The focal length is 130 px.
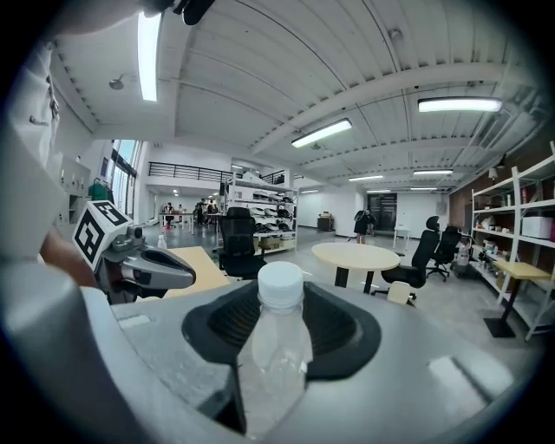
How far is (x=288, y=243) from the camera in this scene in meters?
3.52

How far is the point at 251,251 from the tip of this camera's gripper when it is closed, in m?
1.74

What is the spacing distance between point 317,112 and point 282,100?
54.9cm

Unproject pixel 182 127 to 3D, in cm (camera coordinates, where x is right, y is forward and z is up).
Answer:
(-197.0, 189.3, 183.9)

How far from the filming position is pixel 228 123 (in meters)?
2.04

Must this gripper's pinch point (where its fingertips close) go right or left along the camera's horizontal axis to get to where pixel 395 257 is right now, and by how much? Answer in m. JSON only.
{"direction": "right", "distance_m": 1.119}

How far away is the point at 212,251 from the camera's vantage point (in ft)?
8.55

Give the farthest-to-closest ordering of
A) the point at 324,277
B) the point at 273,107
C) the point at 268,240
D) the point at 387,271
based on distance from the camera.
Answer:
the point at 268,240 → the point at 324,277 → the point at 273,107 → the point at 387,271

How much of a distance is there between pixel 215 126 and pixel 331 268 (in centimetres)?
371.7

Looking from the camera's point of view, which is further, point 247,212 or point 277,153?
point 277,153

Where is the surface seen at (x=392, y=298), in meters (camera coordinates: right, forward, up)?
(0.905, 0.795, -0.649)

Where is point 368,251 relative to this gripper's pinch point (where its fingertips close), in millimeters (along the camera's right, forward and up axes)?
(983, 1216, -300)

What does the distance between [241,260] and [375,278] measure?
7.463ft

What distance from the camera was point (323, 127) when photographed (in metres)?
1.69

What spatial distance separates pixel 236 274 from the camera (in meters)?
1.24

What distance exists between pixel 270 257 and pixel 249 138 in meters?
2.83

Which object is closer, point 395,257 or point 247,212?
point 395,257

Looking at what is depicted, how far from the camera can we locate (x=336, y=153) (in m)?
3.11

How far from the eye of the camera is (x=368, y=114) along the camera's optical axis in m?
1.54

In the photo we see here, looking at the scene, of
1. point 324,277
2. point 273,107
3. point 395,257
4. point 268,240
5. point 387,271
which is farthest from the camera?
point 268,240

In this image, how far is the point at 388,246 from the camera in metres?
4.02

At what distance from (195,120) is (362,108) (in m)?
2.84

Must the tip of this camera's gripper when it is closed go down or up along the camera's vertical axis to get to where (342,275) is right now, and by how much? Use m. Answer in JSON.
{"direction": "down", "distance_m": 0.484}

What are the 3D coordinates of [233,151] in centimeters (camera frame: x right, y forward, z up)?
(-117.4, 284.7, 166.0)

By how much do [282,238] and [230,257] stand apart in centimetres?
209.8

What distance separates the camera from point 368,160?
128.34 inches

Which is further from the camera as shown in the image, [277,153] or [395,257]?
[277,153]
